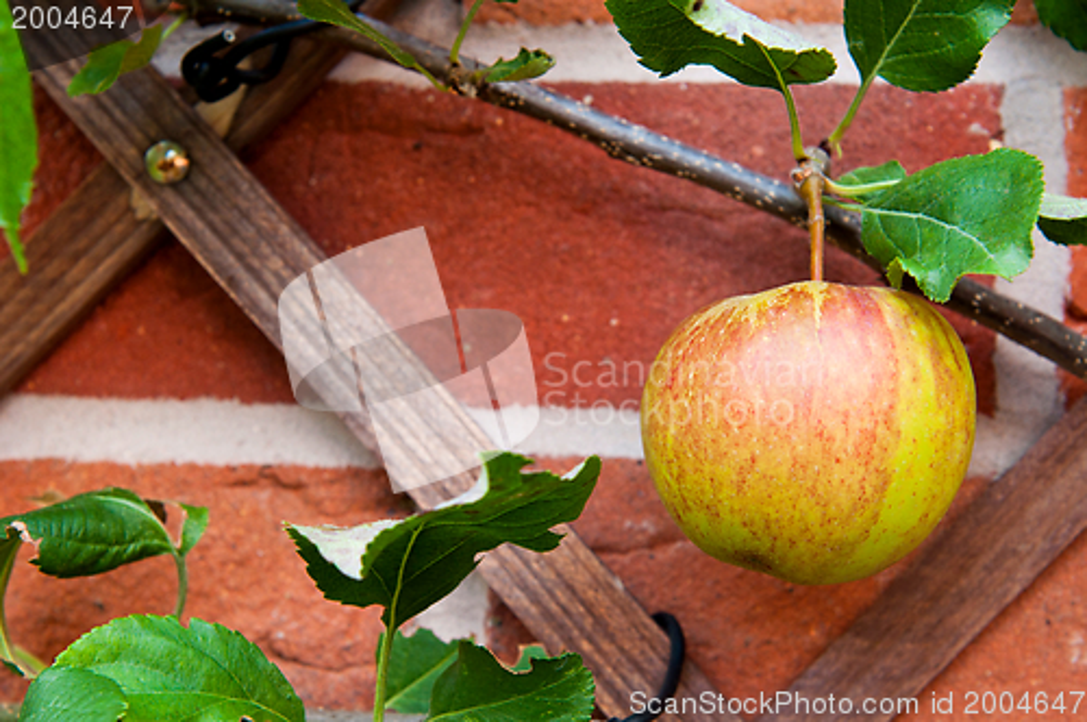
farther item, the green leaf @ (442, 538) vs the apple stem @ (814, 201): the apple stem
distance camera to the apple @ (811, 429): 23 cm
